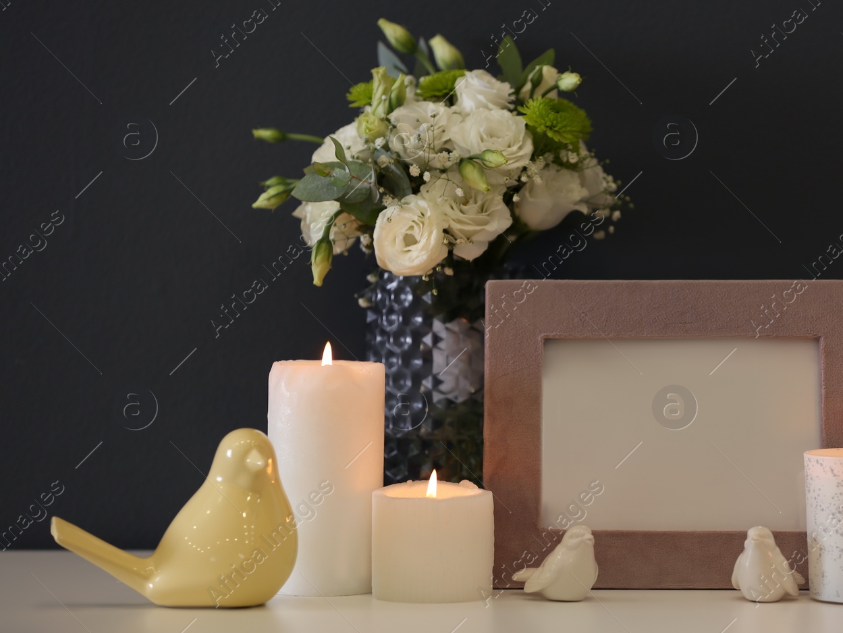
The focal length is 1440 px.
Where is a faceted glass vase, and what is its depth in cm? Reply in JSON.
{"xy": [428, 378], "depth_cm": 102.9}
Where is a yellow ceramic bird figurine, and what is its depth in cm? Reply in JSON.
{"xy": [212, 536], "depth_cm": 85.6}
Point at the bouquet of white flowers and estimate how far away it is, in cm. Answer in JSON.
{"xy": [447, 162], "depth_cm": 98.4}
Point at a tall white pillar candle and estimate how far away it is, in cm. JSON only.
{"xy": [329, 467], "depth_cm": 90.8}
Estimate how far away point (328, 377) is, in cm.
91.0
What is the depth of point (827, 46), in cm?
112.5
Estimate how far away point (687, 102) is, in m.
1.125
